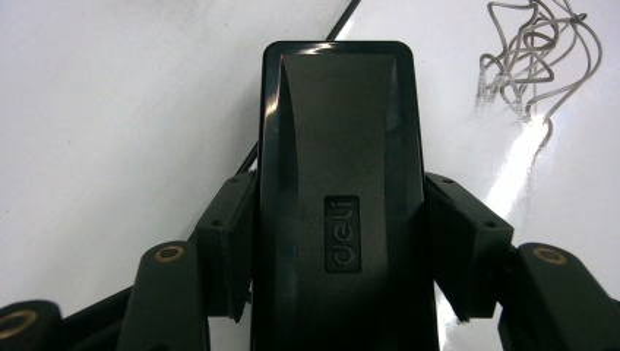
- depth at the black whiteboard eraser at pixel 341,176 (m): 0.082
- distant one of the scribble at pixel 537,56, the spot at pixel 389,126: scribble at pixel 537,56
- distance from camera to the spot at pixel 239,123 (m): 0.136
- depth reading for the spot at pixel 95,46 (m): 0.147
- camera range to the spot at pixel 426,313 (m): 0.075
